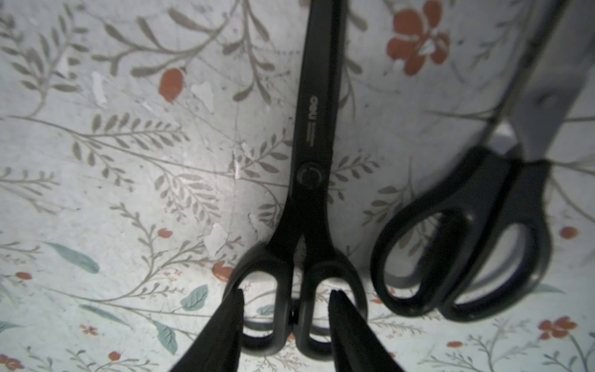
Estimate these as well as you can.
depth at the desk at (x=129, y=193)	0.09 meters
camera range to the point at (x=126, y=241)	0.10 meters
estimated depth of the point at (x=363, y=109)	0.07 meters
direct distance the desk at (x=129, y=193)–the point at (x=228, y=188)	0.04 meters
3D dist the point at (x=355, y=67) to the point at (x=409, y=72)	0.02 meters
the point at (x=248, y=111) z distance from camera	0.08 meters
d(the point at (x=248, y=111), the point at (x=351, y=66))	0.04 meters
